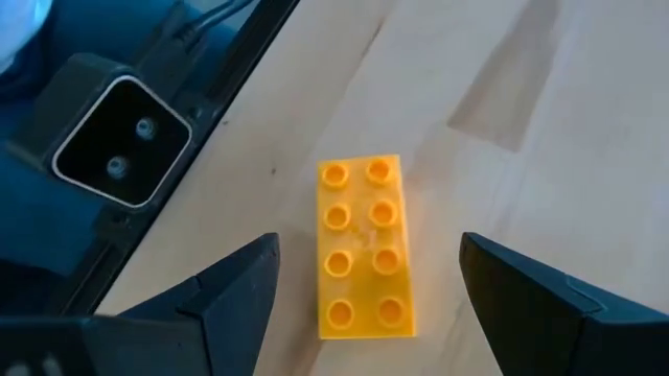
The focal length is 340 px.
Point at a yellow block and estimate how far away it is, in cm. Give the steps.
Pixel: (366, 301)
Edges: (358, 157), (367, 337)
Size in pixels = sqrt((367 - 358)**2 + (337 - 157)**2) = 180 px
Physical size ~ 6.2 cm
Depth = focal length * physical size / size in pixels = 340 * 6.2 / 180 = 11.7 cm
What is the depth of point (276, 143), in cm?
16.0
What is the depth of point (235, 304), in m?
0.073
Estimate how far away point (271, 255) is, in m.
0.096
